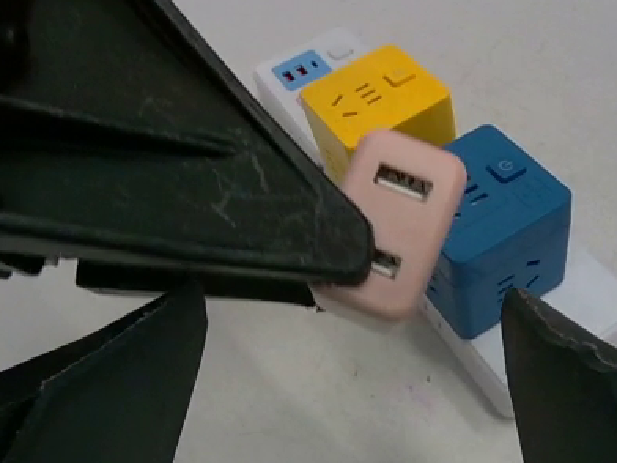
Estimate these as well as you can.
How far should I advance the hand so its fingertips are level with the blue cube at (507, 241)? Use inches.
approx. 2.7 inches
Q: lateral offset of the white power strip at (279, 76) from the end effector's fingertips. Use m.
0.063 meters to the left
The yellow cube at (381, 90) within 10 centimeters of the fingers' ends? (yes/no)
no
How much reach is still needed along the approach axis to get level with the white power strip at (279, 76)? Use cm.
approx. 27.2 centimeters
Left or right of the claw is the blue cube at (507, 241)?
right
